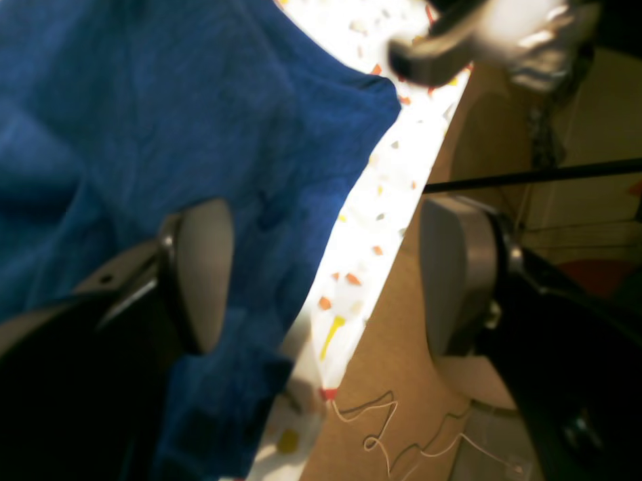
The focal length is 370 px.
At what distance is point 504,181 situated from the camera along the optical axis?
0.659 meters

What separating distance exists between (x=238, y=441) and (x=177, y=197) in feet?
0.392

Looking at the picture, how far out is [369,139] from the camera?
0.793ft

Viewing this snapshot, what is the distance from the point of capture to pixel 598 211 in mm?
2087

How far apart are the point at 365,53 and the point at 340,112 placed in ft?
0.292

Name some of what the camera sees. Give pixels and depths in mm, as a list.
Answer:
- t-shirt (61, 165): 139 mm

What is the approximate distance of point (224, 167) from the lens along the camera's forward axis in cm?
18.1

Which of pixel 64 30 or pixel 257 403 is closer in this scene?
pixel 64 30

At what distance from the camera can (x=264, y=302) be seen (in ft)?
0.645

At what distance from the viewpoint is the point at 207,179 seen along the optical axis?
17.6cm

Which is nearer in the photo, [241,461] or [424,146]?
[241,461]

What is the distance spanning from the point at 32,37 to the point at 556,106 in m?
3.586

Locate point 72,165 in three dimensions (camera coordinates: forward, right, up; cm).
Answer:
(14.2, -9.4, 2.8)

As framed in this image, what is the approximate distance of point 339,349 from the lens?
229 millimetres

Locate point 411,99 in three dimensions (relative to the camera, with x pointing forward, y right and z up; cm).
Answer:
(30.9, 7.7, 11.9)

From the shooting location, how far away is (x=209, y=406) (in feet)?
0.547

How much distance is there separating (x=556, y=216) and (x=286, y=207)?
2.613 m

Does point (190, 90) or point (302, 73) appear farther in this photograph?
point (302, 73)
